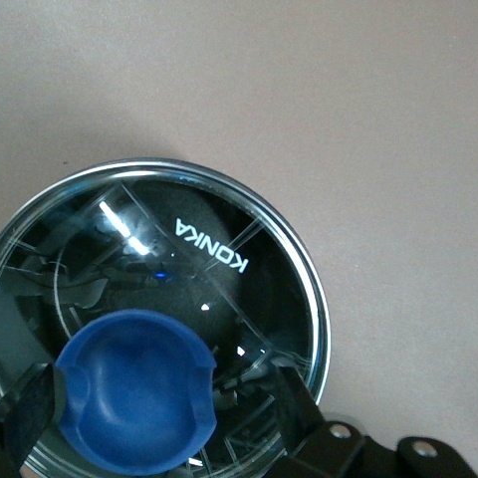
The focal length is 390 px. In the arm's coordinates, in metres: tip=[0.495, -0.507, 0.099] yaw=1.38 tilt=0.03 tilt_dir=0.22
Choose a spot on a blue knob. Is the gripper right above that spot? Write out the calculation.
Blue knob: pixel (134, 389)
Where the gripper would land: (165, 389)
Offset right in the image ~ -0.011 m
Offset up in the image ~ 0.007 m
Image right, in the arm's axes = (cos(yaw), sin(yaw)) = (cos(1.38), sin(1.38)) = (0.190, 0.982)
Image up, in the arm's axes = (-sin(yaw), cos(yaw)) = (-0.982, 0.190)
Move = offset right * image right + offset up * image up = -0.011 * (0.190, 0.982) + 0.007 * (-0.982, 0.190) = (-0.009, -0.009) m
New position = tip + move = (0.495, -0.507) + (-0.009, -0.009) = (0.486, -0.516) m
Distance to move = sqrt((-0.009)**2 + (-0.009)**2) = 0.013 m
Lined up (within 0.02 m)? 0.013 < 0.02, so yes
